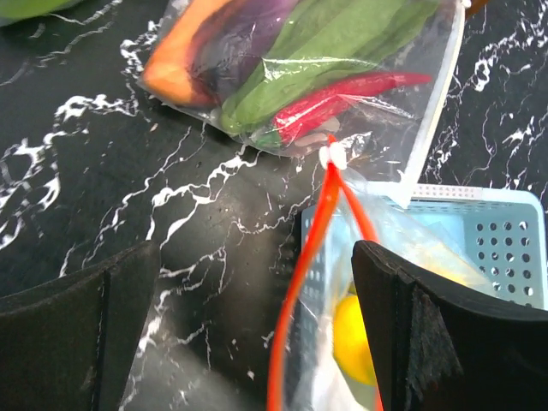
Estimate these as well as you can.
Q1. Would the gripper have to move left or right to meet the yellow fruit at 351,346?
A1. Right.

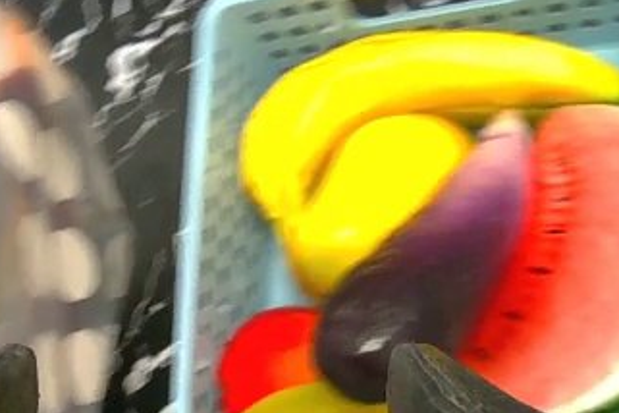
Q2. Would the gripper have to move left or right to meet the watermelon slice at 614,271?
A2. Right.

